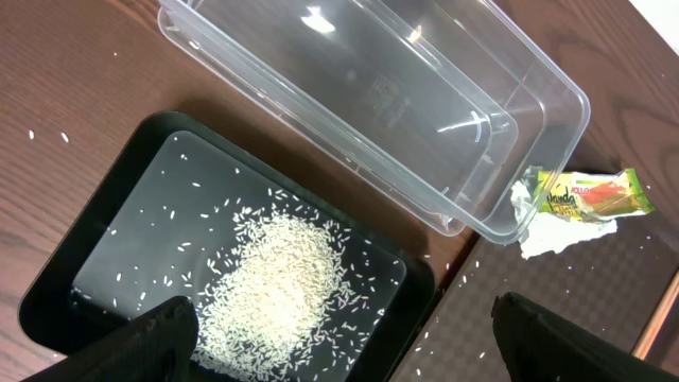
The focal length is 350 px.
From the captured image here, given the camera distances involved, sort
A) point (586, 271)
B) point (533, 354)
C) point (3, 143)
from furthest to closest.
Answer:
1. point (586, 271)
2. point (3, 143)
3. point (533, 354)

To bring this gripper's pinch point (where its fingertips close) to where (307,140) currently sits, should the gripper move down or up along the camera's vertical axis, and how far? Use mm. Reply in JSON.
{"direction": "up", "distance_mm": 79}

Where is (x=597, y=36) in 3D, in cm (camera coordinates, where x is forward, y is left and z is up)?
(38.2, -28.7, 17.4)

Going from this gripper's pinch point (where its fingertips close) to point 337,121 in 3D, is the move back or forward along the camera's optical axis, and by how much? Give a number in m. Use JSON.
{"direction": "forward", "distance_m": 0.129}

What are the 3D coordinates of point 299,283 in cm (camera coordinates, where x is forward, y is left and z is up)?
(31.0, 3.8, -8.3)

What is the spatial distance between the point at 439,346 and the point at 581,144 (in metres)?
0.272

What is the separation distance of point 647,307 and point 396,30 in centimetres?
44.4

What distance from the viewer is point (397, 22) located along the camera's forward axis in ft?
1.029

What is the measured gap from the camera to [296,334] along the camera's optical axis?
12.31 inches

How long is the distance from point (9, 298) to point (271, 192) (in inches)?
8.38

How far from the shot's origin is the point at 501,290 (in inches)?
14.29

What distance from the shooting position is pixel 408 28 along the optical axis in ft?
1.032

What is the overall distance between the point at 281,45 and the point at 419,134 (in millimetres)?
149

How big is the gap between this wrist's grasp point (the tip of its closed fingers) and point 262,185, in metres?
0.217

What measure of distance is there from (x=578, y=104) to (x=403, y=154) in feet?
0.464

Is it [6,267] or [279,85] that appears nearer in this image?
[279,85]

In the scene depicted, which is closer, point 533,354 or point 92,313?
point 533,354

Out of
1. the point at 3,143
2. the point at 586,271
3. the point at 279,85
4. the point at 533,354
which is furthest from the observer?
the point at 586,271

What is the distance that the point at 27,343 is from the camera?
0.266m

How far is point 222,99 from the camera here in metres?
0.289

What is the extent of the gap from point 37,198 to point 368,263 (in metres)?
0.274

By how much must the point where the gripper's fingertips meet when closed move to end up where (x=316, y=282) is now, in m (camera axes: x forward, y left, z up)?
(0.219, 0.022, -0.050)

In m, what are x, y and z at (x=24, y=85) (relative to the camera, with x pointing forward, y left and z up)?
(0.256, 0.238, 0.080)

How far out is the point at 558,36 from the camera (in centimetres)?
37.0

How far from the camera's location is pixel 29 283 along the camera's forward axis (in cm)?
26.4

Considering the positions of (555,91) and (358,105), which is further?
(358,105)

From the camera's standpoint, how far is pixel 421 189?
0.782 feet
